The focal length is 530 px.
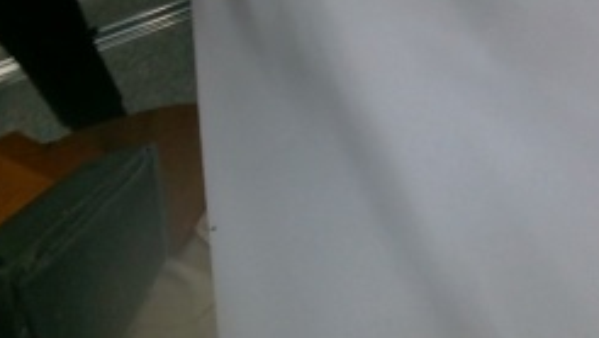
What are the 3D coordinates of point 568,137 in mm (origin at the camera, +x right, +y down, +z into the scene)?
(113, -13, 210)

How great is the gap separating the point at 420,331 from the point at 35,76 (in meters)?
0.440

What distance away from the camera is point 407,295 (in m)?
0.198

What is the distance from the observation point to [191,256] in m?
0.335

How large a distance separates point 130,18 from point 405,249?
1.416 meters

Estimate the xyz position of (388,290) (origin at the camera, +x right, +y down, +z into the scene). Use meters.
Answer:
(0.034, 0.046, 0.201)

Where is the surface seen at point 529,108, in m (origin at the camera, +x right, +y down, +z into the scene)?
(0.102, -0.027, 0.222)

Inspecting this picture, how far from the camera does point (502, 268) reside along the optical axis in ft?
0.631

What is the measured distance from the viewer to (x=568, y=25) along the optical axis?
238 millimetres

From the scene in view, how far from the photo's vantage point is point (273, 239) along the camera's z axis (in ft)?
0.741

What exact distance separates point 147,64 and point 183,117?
0.970 meters

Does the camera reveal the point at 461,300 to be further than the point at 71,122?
No

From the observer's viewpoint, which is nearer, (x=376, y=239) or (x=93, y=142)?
(x=376, y=239)

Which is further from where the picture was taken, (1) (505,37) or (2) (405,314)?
(1) (505,37)

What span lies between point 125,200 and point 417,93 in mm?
185

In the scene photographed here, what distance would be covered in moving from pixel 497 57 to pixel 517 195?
0.074 metres

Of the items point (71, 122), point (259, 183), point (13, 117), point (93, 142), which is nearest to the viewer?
point (259, 183)

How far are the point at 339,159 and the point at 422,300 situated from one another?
0.072m

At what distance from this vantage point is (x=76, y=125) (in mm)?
553

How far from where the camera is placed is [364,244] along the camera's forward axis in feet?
0.699

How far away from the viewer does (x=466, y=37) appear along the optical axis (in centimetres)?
25.1

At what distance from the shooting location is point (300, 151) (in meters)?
0.244

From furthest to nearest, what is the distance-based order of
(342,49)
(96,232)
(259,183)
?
1. (342,49)
2. (259,183)
3. (96,232)
